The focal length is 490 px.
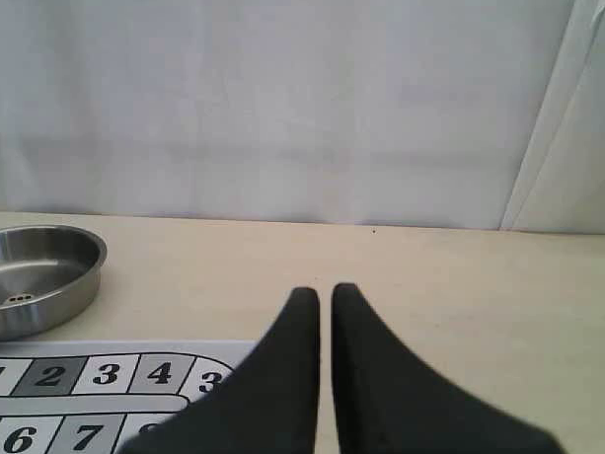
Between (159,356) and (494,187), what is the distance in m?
0.535

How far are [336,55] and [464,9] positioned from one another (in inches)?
6.81

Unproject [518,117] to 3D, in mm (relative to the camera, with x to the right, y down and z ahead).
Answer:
(305, -154, 684)

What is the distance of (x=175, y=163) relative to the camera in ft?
2.304

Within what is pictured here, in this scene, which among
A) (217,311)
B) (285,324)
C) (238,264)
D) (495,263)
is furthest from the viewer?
(495,263)

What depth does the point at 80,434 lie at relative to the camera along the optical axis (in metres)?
0.373

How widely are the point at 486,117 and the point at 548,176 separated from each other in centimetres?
13.6

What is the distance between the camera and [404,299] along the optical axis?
1.852 feet

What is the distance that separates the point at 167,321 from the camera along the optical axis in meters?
0.501

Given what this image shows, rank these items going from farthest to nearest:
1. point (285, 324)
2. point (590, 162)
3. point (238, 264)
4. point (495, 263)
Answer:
point (590, 162)
point (495, 263)
point (238, 264)
point (285, 324)

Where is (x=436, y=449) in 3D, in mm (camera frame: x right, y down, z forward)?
(14, 23, 52)

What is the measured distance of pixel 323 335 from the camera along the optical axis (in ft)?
1.625

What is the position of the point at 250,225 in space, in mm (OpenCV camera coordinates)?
(-78, -2, 724)

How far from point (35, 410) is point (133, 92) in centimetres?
41.9

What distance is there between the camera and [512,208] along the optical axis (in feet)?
2.445

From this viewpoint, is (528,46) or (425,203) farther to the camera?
(425,203)

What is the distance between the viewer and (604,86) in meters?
0.659

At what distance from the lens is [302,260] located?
2.086 ft

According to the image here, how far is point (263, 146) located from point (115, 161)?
21.1 centimetres

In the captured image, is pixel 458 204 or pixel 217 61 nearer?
pixel 217 61

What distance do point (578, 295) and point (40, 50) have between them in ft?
2.441

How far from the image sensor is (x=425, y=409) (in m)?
0.064

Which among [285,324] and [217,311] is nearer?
[285,324]
